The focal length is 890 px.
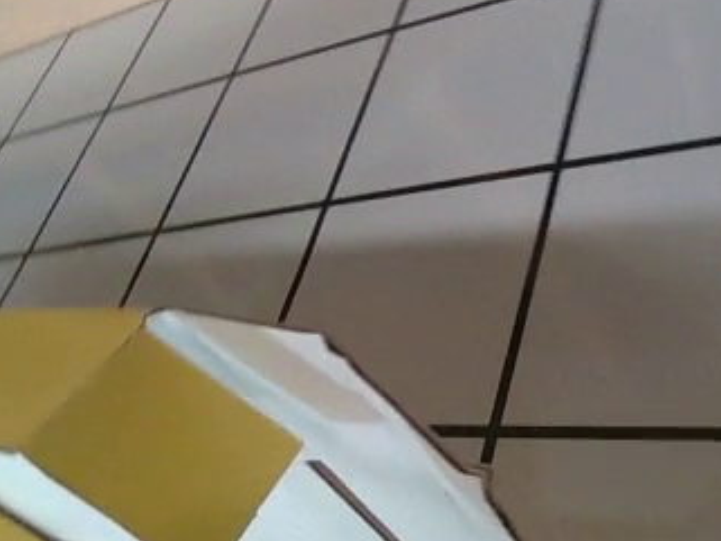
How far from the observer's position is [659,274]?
25.1cm

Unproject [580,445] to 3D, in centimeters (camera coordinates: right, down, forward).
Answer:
(5.9, 4.7, 23.1)

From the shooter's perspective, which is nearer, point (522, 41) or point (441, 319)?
point (441, 319)

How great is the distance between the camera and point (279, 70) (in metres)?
0.447

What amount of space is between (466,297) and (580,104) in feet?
0.273

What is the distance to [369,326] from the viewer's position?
303 millimetres

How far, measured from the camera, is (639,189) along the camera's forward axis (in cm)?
27.4

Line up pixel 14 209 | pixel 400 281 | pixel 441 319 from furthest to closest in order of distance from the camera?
pixel 14 209
pixel 400 281
pixel 441 319

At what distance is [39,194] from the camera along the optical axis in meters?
0.513

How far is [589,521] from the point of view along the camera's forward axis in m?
0.216

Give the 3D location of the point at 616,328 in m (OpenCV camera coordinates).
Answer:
(0.073, 0.017, 0.248)

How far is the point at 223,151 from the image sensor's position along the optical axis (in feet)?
1.410

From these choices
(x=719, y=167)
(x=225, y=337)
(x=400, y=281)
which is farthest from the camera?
(x=400, y=281)

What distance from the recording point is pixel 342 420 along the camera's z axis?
0.130m

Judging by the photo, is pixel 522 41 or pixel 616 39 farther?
pixel 522 41

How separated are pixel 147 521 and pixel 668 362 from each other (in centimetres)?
15.8

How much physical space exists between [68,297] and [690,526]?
0.317 metres

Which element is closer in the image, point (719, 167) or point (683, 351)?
point (683, 351)

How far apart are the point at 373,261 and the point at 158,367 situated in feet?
0.656

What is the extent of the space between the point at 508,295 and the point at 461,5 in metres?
0.167

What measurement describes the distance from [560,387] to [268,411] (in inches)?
5.20

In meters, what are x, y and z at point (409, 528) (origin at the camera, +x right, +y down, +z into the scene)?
(0.009, 0.049, 0.164)

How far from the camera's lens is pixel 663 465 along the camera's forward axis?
215 millimetres
